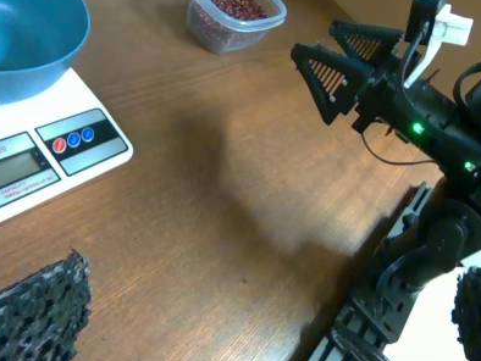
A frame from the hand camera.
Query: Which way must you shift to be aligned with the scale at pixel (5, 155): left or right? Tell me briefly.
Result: Hmm, left.
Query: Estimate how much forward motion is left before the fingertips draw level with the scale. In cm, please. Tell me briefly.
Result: 22.2 centimetres forward.
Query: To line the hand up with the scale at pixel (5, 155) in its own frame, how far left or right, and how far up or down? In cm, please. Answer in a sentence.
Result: The gripper should go 23.0 centimetres left and 8.1 centimetres down.
